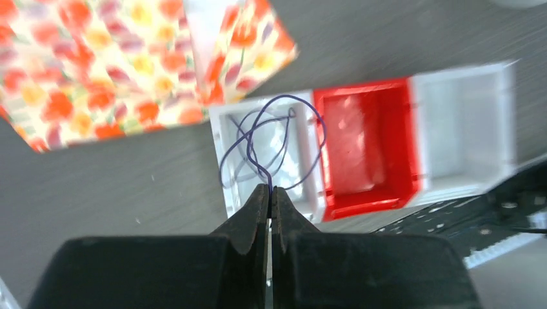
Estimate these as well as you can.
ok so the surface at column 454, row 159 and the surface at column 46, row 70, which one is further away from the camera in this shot The surface at column 454, row 159
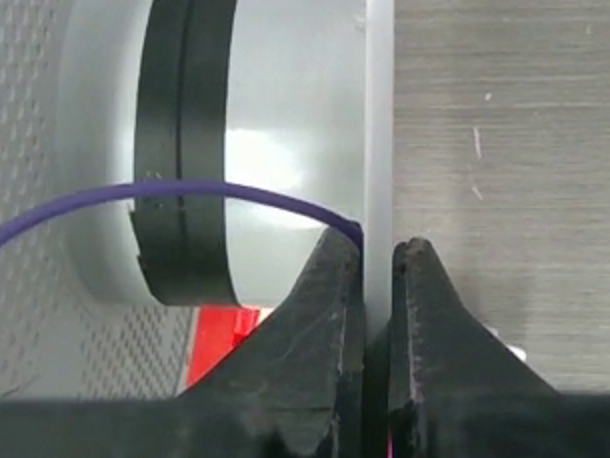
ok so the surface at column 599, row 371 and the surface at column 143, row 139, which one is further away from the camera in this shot The surface at column 599, row 371
